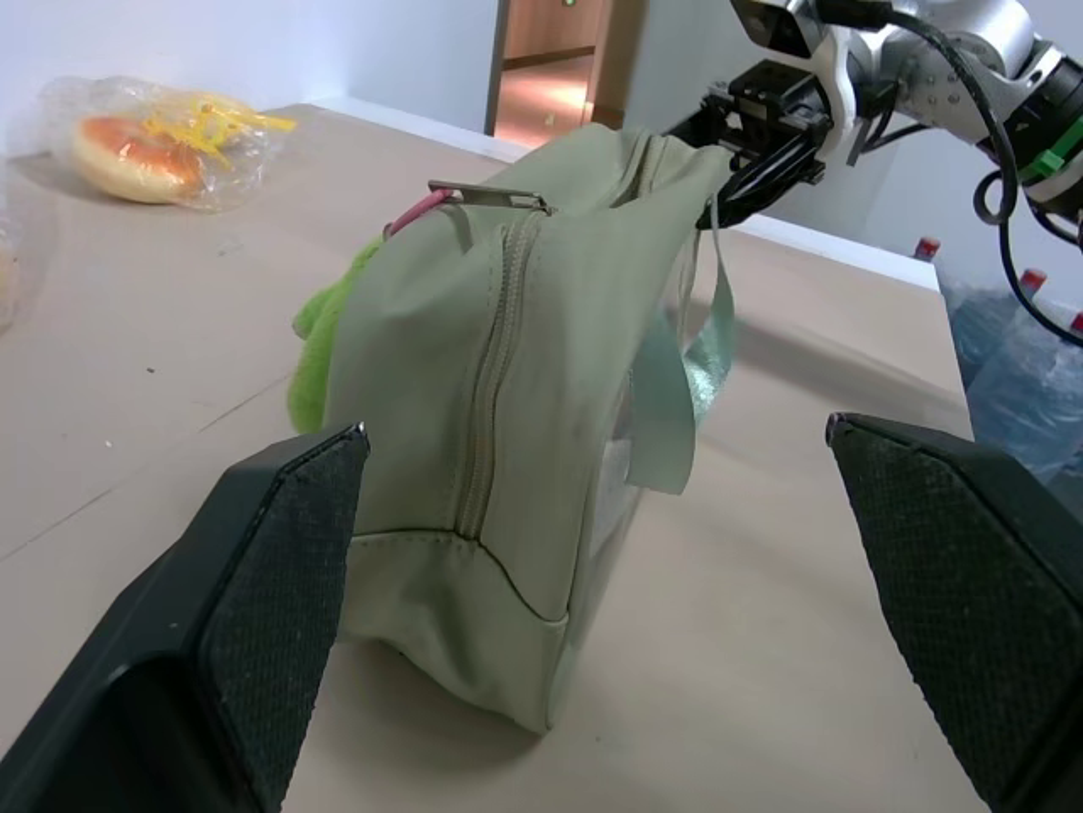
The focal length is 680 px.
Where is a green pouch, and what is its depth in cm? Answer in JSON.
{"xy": [525, 388], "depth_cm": 17.0}
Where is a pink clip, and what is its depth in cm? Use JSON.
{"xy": [434, 199], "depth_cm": 19.5}
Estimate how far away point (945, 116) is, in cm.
36.9
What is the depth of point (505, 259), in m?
0.172
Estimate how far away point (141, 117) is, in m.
0.529
